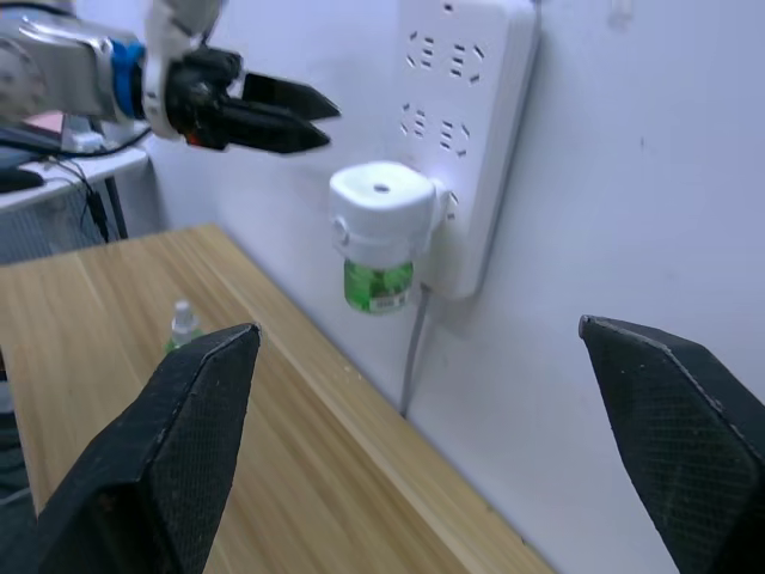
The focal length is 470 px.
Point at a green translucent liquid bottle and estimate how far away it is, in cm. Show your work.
Position in the image: (375, 292)
Edge pixels: (344, 287), (408, 288)
Span in the image = √((408 − 344)² + (288 − 287)²) = 64 px
Actual span ≈ 3.9 cm
Distance from the camera = focal length × actual span ÷ span in the image = 470 × 3.9 ÷ 64 = 28.6 cm
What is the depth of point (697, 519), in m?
0.067
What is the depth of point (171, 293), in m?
0.597
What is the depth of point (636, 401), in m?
0.082
